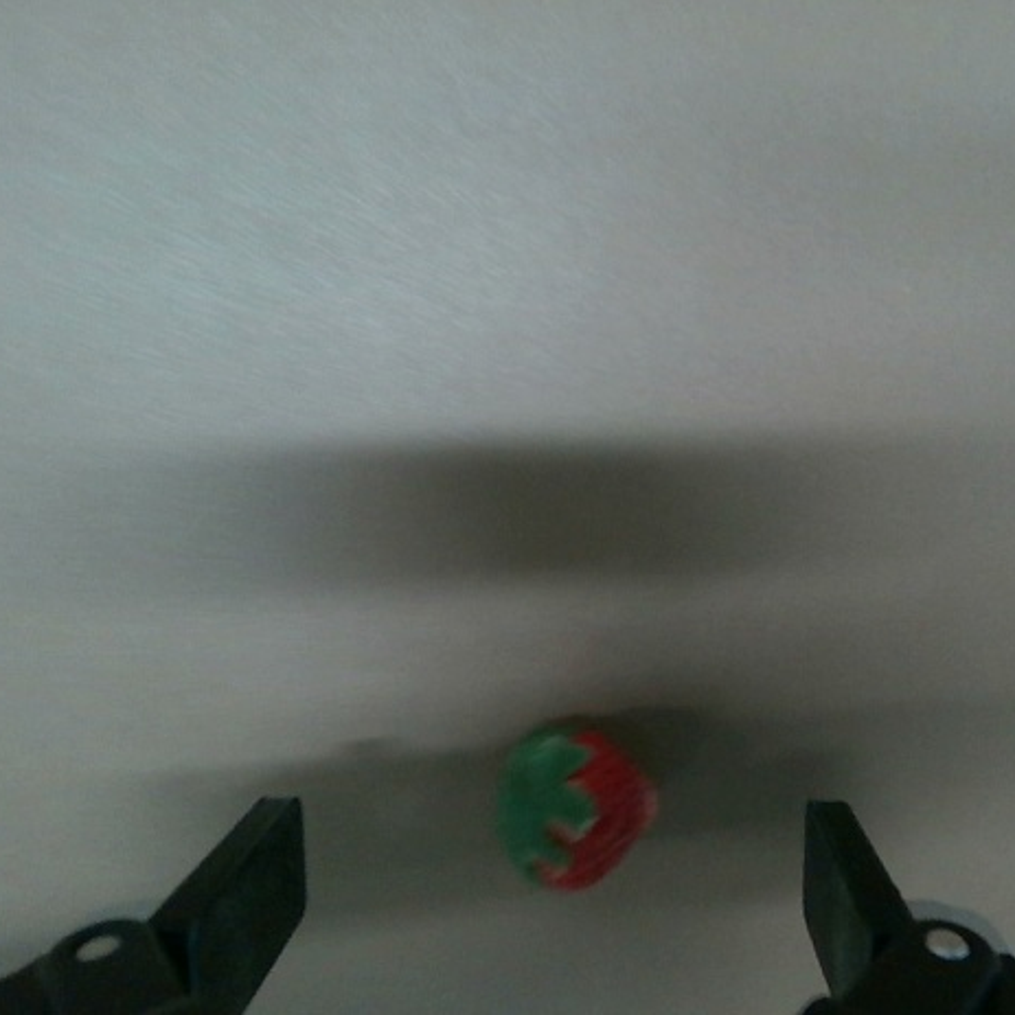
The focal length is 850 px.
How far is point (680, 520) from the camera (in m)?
0.181
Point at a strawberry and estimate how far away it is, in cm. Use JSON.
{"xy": [575, 801], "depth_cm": 16.6}
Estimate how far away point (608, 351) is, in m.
0.174
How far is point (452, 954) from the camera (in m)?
0.188
